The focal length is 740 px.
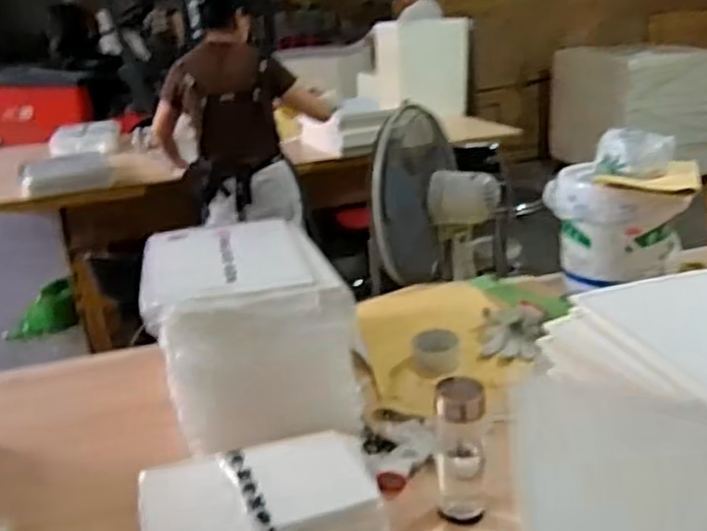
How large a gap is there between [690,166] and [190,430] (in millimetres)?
1082

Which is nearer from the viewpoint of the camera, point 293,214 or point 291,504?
point 291,504

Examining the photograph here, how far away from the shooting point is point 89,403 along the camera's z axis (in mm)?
1402

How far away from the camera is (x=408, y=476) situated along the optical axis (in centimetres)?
104.8

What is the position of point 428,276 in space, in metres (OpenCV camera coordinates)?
(0.181, 0.027, 1.779)

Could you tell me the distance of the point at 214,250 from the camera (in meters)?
1.337

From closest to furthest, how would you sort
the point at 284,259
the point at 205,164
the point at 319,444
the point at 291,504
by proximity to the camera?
the point at 291,504
the point at 319,444
the point at 284,259
the point at 205,164

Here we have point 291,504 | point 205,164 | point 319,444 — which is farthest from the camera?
point 205,164

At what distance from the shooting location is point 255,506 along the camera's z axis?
923 millimetres

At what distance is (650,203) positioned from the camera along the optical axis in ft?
4.802

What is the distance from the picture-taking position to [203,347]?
1082 millimetres

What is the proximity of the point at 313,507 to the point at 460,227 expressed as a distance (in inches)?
38.01

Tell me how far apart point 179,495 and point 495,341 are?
2.159 ft

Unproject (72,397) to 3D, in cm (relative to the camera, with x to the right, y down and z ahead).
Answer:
(-54.8, 25.7, 142.7)

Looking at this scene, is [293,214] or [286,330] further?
[293,214]

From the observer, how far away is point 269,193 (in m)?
2.614

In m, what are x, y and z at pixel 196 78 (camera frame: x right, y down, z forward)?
(-0.549, -0.655, 2.585)

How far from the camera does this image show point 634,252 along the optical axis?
4.996 feet

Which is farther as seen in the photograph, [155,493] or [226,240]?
[226,240]

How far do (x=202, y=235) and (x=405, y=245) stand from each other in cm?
51.1

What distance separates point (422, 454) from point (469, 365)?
0.274 metres

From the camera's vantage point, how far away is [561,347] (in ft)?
2.240

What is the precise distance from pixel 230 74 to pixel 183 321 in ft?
5.542
